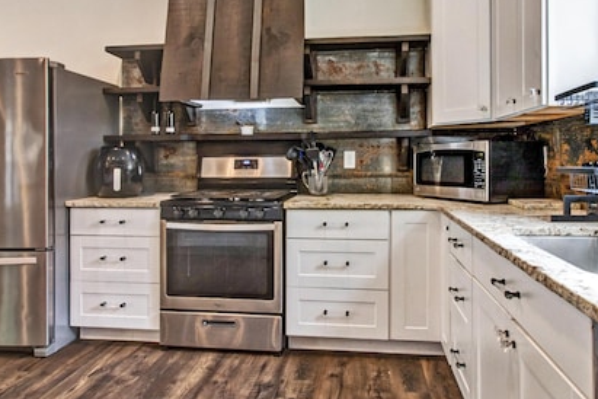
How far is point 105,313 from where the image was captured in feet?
8.84

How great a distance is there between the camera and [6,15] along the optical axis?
3.29 metres

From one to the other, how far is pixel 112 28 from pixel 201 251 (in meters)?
1.95

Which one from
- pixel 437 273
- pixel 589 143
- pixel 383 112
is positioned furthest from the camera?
pixel 383 112

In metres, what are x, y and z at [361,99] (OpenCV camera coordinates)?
(0.45, -0.72, 2.90)

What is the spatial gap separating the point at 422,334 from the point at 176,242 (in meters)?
1.51

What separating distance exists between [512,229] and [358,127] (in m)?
1.55

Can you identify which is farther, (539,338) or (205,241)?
(205,241)

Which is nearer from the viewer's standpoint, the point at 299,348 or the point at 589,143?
the point at 589,143

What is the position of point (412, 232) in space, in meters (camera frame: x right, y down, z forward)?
(0.64, 0.18, 2.33)

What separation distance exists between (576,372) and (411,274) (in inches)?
59.6

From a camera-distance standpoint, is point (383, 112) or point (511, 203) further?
point (383, 112)

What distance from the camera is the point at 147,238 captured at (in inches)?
102

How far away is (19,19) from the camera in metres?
3.28

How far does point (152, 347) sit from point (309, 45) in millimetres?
2139

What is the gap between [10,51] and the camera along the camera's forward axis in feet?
10.9

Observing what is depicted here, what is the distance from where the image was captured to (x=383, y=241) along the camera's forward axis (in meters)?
2.36

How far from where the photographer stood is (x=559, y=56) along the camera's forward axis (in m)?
1.61

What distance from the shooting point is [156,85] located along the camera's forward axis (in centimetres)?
301

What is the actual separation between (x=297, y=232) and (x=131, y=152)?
4.16ft

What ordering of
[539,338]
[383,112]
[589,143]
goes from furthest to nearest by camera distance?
[383,112]
[589,143]
[539,338]

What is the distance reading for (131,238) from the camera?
8.59ft

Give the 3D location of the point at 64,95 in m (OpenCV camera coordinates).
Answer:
(-1.43, -0.65, 2.57)
